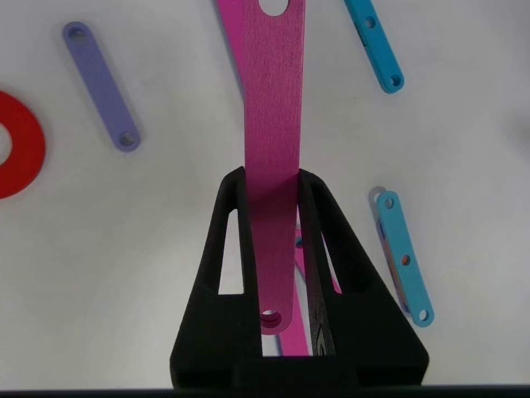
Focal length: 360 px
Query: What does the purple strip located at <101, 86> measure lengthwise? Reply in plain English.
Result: Estimated 9.1 centimeters.
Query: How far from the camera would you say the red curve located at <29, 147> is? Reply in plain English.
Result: Roughly 22.2 centimeters from the viewpoint.
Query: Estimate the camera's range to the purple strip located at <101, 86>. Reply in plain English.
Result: 23.3 centimeters, roughly.
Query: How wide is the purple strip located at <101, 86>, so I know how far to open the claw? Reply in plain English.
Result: I'd put it at 1.8 centimeters.
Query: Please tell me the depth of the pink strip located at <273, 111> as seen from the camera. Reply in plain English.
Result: The pink strip located at <273, 111> sits about 11.7 centimeters away.
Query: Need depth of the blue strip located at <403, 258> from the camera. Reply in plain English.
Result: Somewhere near 29.6 centimeters.
